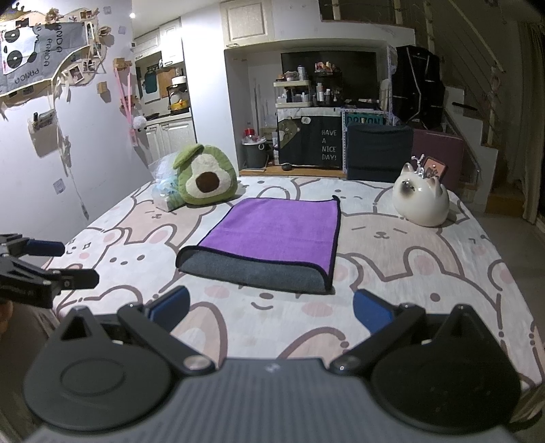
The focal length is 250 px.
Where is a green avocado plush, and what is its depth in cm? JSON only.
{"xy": [207, 176], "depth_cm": 70.0}
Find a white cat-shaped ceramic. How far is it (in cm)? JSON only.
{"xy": [421, 200], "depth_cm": 51.7}
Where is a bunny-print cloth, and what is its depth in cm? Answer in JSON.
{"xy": [434, 268], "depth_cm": 41.6}
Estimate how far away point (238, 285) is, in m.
0.44
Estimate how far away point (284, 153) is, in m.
2.38
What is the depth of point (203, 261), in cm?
46.0
